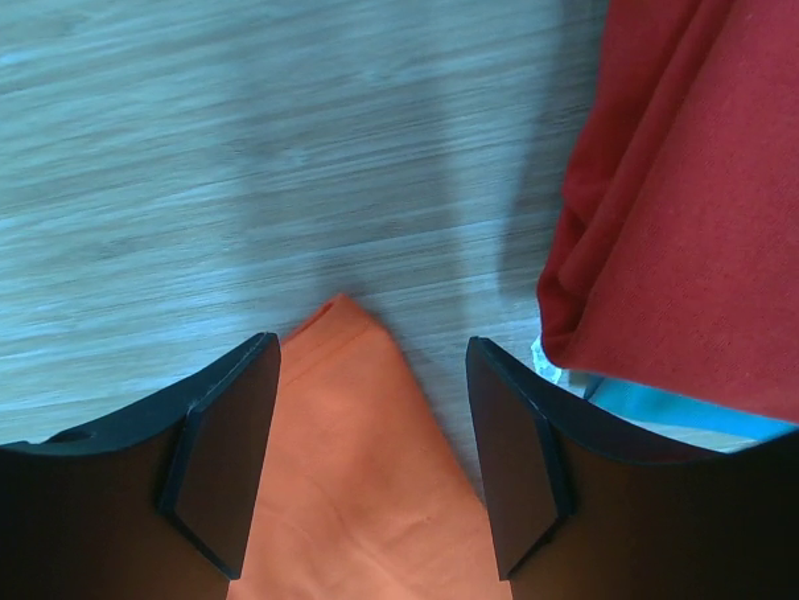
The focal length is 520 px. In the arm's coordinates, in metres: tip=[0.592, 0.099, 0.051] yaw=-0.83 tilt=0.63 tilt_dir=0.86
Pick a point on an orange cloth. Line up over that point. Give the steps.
Orange cloth: pixel (369, 513)
Spot straight below the gripper: (376, 317)
Offset right in the picture ~ -0.003 m
Offset up in the picture ~ -0.082 m
Picture right, in the arm's axes = (cos(yaw), sin(yaw)) = (cos(-0.83), sin(-0.83)) = (0.675, -0.738)
Picture up, in the arm's axes = (-sin(yaw), cos(yaw)) = (0.738, 0.675)
Move = offset right * picture right + offset up * picture up = -0.003 * (0.675, -0.738) + (-0.082) * (0.738, 0.675) = (-0.063, -0.053) m
Goal = tip + move = (0.592, 0.099) + (-0.063, -0.053) = (0.529, 0.046) m
Distance to move = sqrt((-0.063)**2 + (-0.053)**2) = 0.082 m
Lined up before the move (within 0.02 m)? 0.082 >= 0.02, so no
